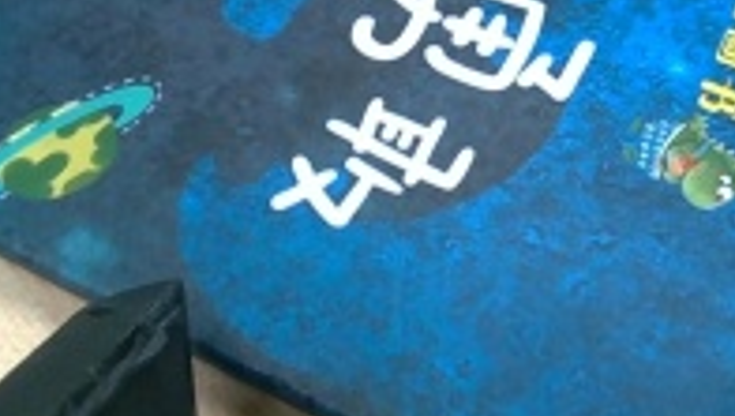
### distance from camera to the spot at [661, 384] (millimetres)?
Estimated at 86 mm.

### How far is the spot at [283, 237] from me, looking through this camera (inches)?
Around 3.9 in.

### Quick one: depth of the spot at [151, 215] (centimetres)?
About 10.2 cm from the camera.

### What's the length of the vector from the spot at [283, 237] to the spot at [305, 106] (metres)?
Straight line: 0.020 m.

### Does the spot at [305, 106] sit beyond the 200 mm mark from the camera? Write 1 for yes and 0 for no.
0

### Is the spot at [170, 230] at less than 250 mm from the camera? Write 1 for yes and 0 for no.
1

